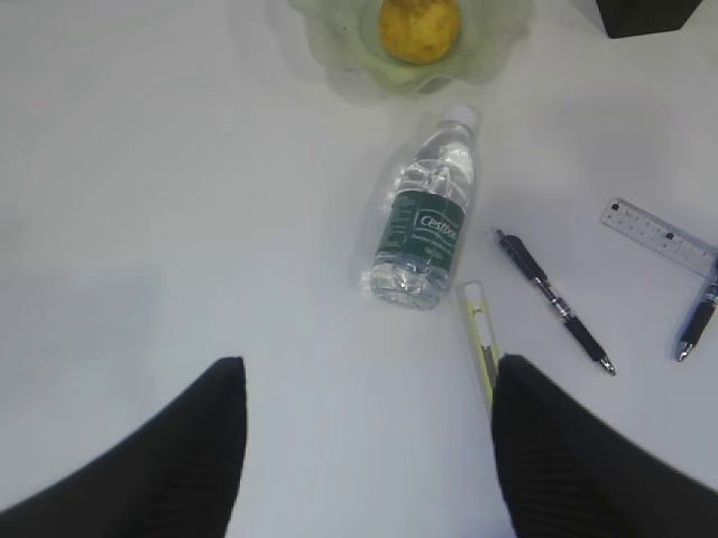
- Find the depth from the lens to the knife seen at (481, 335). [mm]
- 452 millimetres
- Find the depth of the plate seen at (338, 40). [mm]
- 526 millimetres
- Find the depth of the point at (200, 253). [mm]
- 485 millimetres
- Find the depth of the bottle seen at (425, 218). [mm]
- 429 millimetres
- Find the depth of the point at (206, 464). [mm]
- 93 millimetres
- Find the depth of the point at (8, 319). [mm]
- 470 millimetres
